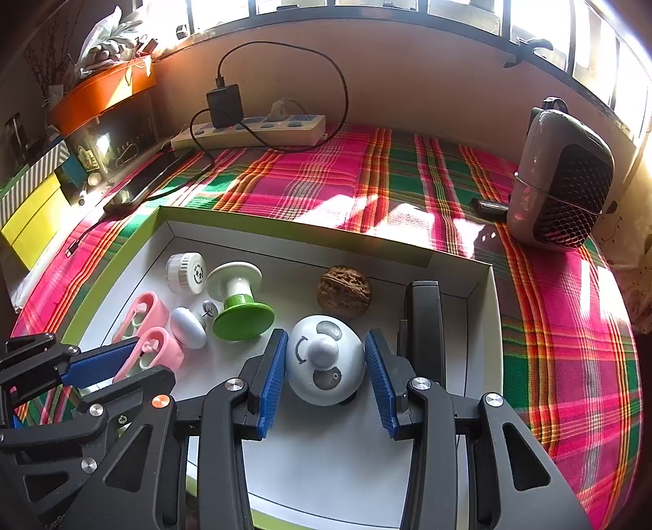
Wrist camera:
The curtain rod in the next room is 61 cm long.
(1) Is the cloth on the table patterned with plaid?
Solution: Yes, it is plaid
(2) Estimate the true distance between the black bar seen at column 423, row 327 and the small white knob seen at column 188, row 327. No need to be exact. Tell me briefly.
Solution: Close to 12 centimetres.
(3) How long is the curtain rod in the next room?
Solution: The curtain rod in the next room is 61 cm long.
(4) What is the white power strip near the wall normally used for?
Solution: It is used to supply electricity to several devices from one outlet.
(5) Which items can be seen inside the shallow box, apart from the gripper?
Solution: A walnut, a white animal-faced object, a green-and-white knob-like piece, pink ring-handled pieces, white round pieces and a black object
